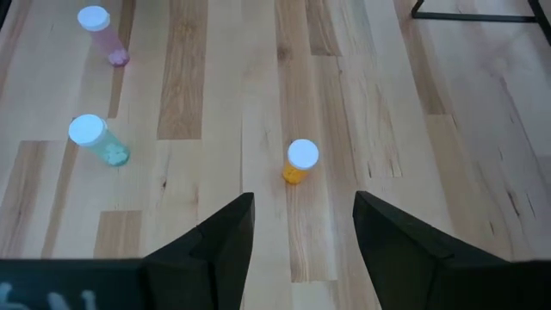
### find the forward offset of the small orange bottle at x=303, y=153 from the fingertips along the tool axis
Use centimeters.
Counting only the direction the gripper points, the small orange bottle at x=303, y=153 is ahead of the jaw tips by 12.8 cm.

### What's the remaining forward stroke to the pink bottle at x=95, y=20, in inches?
Only counting the approach direction, the pink bottle at x=95, y=20 is forward of the fingertip plane by 7.8 in.

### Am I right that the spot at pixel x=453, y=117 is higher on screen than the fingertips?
Yep.

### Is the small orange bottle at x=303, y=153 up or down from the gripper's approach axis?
In the gripper's own frame, the vertical direction toward the small orange bottle at x=303, y=153 is down.

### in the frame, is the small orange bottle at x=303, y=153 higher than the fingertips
Yep.

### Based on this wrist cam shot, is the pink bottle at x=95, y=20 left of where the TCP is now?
Yep.

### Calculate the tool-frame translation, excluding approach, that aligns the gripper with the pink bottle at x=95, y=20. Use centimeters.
The in-plane displacement from the gripper axis to the pink bottle at x=95, y=20 amounts to 19.0 cm to the left and 8.5 cm up.

